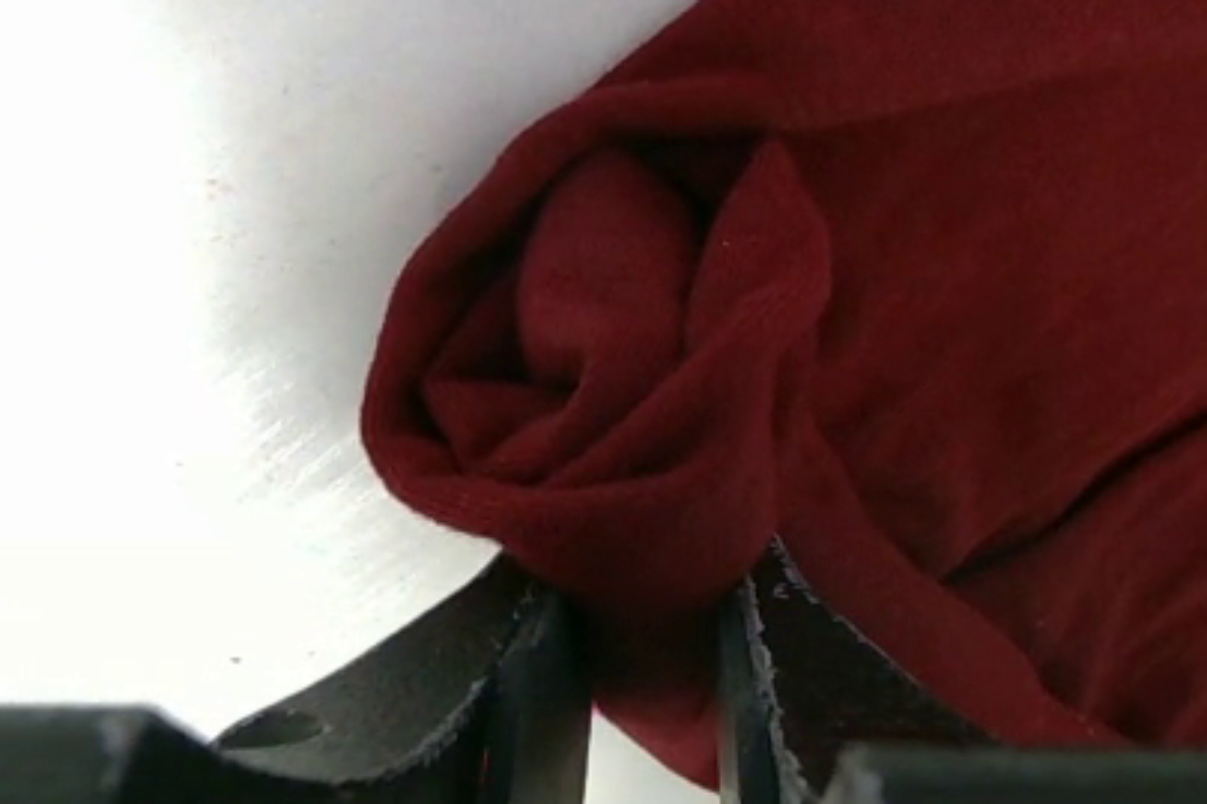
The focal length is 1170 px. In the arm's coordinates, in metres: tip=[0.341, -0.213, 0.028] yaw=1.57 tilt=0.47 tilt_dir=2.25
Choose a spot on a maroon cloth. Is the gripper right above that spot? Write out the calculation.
Maroon cloth: pixel (1124, 243)
Where the gripper would land: (623, 446)
Gap right in the picture ≈ 0.075 m
Gap up in the picture ≈ 0.020 m
Picture right, in the arm's axes = (cos(yaw), sin(yaw)) = (cos(1.57), sin(1.57)) = (0.001, 1.000)
Picture up, in the arm's axes = (-sin(yaw), cos(yaw)) = (-1.000, 0.001)
Move = gap right × picture right + gap up × picture up = 0.075 × (0.001, 1.000) + 0.020 × (-1.000, 0.001) = (-0.020, 0.075) m
Target = tip + move = (0.341, -0.213) + (-0.020, 0.075) = (0.321, -0.138) m
Distance to move = √((-0.020)² + 0.075²) = 0.078 m
Lined up (within 0.02 m)? 0.078 ≥ 0.02, so no
